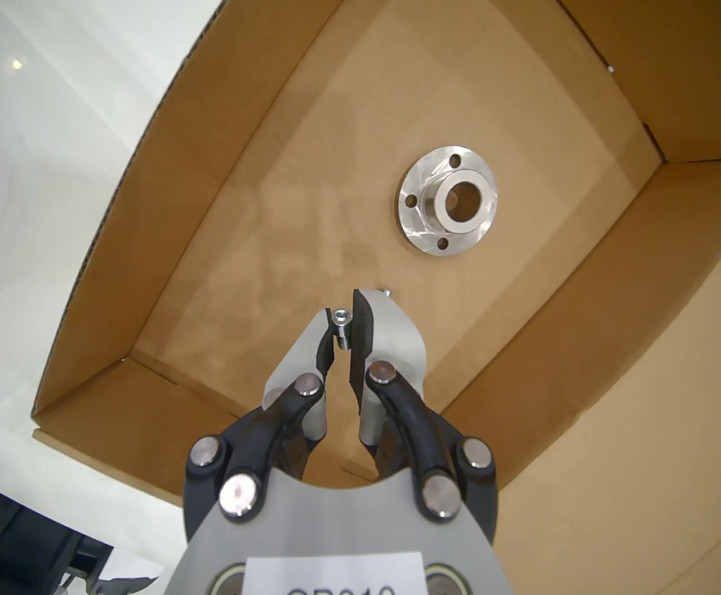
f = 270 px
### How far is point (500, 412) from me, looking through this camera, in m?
0.160m

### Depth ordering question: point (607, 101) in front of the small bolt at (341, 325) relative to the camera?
No

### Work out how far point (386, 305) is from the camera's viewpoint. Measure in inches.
4.2in

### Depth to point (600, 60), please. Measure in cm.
13.4cm

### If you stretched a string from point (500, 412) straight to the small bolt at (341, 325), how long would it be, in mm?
119mm

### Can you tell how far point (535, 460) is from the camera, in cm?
13.1cm

